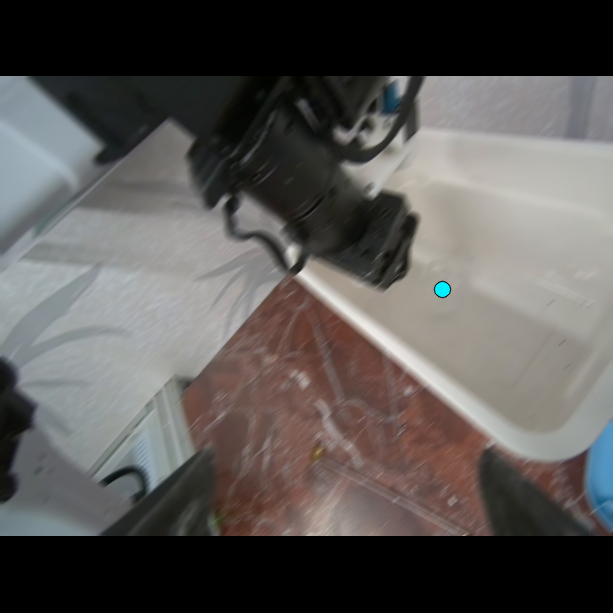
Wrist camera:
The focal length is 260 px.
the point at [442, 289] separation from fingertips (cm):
36.0
